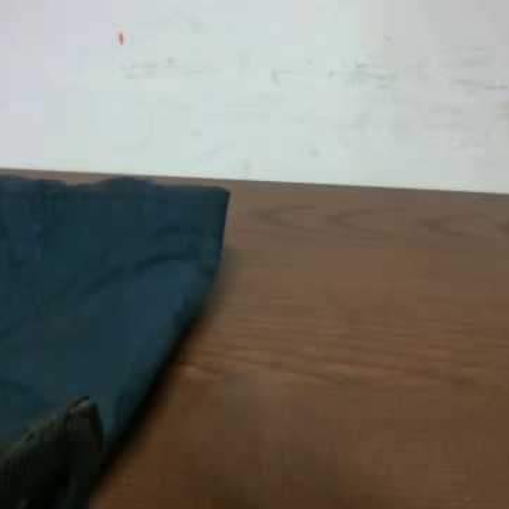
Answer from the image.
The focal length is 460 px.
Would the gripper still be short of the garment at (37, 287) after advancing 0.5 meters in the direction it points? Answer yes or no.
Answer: no
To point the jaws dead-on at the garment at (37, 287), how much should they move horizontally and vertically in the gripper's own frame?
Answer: left: 0.201 meters / down: 0.092 meters
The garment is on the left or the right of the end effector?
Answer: left
